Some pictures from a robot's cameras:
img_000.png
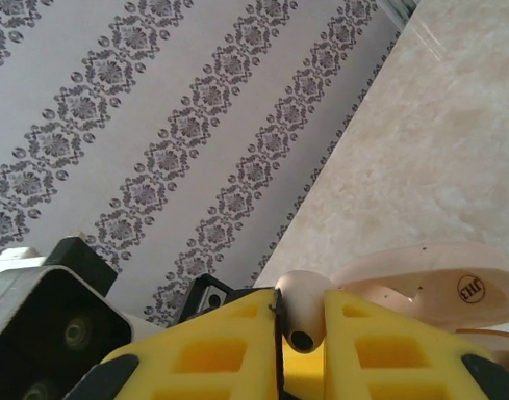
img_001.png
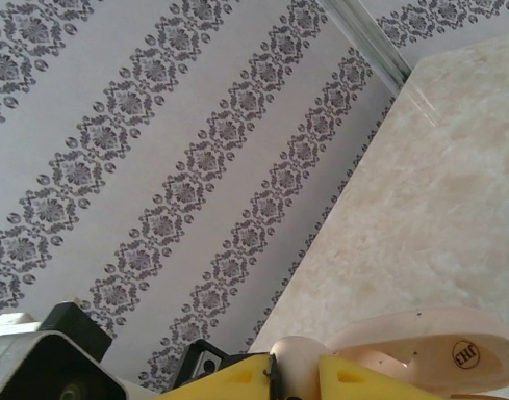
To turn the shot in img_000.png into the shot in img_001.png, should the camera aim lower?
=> No
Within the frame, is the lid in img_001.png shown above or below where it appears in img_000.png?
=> Below
